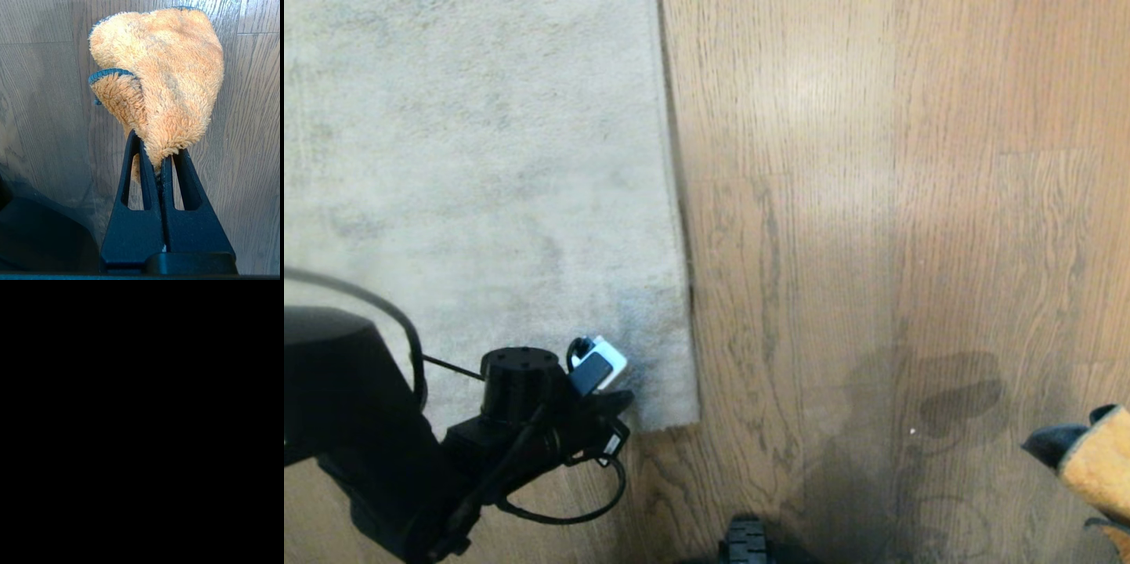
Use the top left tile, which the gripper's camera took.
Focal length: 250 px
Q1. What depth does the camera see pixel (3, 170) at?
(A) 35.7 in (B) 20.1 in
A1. (B) 20.1 in

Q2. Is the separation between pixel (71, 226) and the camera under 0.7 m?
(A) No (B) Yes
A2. (B) Yes

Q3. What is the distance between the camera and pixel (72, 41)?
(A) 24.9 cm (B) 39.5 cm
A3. (B) 39.5 cm

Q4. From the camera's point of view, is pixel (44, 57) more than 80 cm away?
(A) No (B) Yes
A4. (A) No

